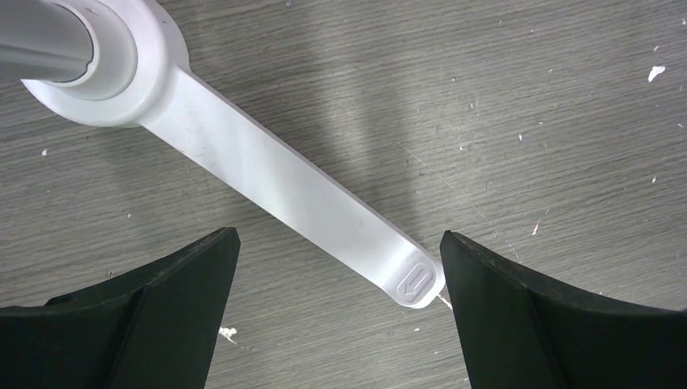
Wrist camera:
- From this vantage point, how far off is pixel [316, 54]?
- Approximately 167 mm
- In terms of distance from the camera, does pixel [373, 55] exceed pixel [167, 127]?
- Yes
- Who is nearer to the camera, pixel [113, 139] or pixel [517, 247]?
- Pixel [113, 139]
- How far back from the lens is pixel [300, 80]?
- Approximately 169 mm
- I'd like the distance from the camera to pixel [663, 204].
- Approximately 216 mm
